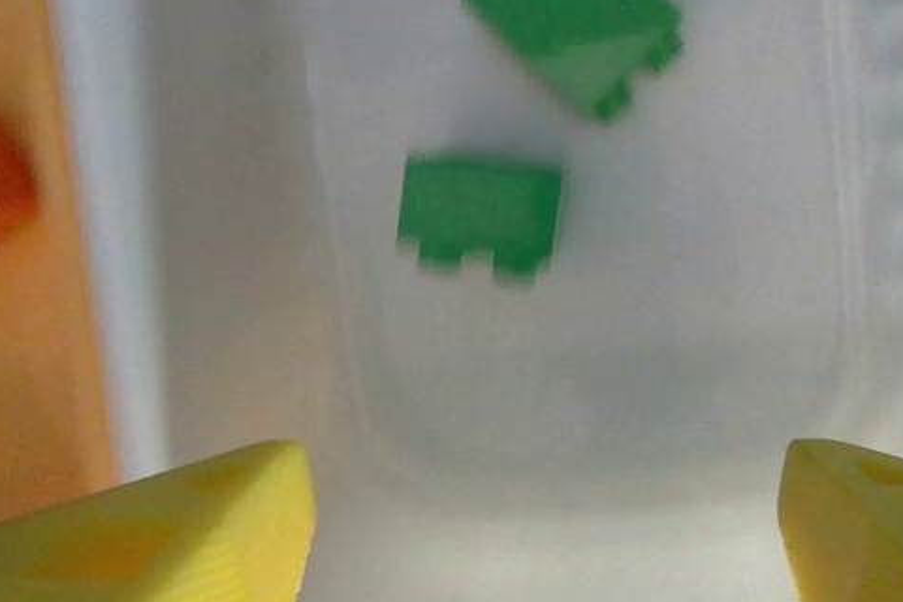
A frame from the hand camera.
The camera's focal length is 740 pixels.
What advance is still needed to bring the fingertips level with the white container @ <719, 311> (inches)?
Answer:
3.0 in.
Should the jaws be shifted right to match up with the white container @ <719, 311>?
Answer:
Yes.
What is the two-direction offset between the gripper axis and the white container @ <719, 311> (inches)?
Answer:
Right by 1.7 in; down by 1.1 in.
